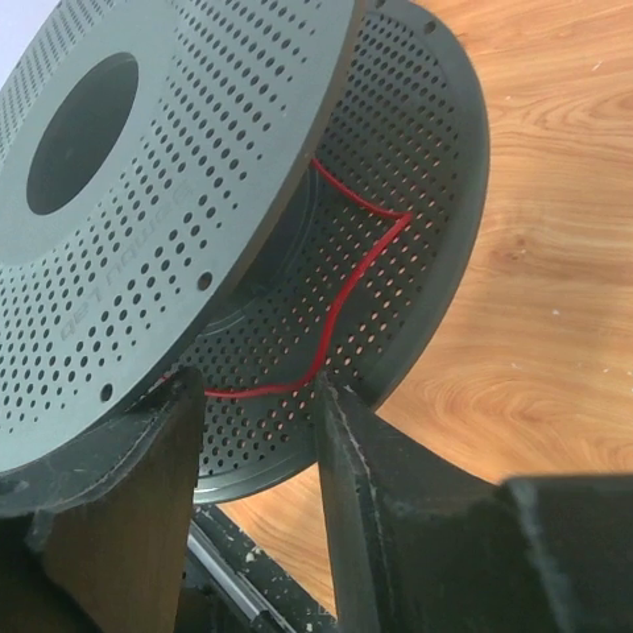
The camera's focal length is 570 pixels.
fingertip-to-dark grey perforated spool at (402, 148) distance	7 cm
